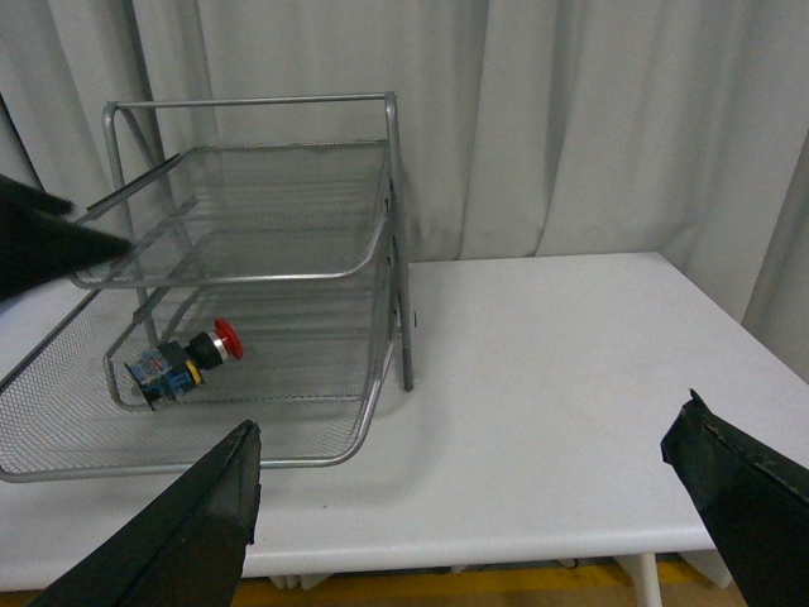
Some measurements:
How far are the gripper fingertips from the button at 183,358 in mm?
Around 329 mm.
how far to the rack at 396,253 from the fingertips
(in mm)
Around 389 mm.
